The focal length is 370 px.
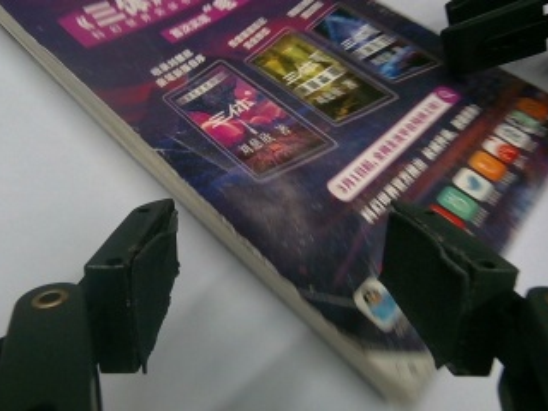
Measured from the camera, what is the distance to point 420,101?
18.7 centimetres

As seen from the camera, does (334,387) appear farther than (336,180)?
No

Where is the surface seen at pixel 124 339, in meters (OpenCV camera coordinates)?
(-0.028, 0.025, 0.067)

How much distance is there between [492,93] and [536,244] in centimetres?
8.9

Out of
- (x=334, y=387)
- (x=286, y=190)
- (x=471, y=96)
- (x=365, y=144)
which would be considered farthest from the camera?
(x=471, y=96)

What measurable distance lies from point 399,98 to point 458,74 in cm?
4.6

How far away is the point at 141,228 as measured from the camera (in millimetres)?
79

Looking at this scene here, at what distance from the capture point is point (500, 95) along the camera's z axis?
0.202 metres

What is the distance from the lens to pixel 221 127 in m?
0.153

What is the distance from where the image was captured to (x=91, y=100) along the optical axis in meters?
0.151

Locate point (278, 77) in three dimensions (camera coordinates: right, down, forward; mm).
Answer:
(2, -61, 178)

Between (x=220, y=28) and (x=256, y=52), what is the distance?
2.6 cm

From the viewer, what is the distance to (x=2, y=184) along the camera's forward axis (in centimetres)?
12.8

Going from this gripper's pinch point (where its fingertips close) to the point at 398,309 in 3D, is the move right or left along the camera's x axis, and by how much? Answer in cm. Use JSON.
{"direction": "right", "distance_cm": 3.9}

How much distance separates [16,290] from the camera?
0.357 feet

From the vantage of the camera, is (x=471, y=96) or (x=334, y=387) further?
(x=471, y=96)

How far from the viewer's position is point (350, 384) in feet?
0.369

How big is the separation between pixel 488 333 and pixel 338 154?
0.317ft

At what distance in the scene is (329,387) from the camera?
0.364 ft

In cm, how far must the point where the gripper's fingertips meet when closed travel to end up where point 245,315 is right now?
3.0

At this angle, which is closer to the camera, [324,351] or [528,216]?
[324,351]

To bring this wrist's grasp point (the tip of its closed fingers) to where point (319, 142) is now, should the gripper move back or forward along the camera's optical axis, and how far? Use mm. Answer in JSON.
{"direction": "forward", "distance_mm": 45}

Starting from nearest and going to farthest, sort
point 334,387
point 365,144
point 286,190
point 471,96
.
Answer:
1. point 334,387
2. point 286,190
3. point 365,144
4. point 471,96

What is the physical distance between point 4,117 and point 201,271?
10.8 cm

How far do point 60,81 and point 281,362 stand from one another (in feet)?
0.488

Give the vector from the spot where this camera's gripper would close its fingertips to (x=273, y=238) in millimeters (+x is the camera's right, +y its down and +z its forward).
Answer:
(-1, 4, 14)

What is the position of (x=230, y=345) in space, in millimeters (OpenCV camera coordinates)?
(-14, 43, 113)
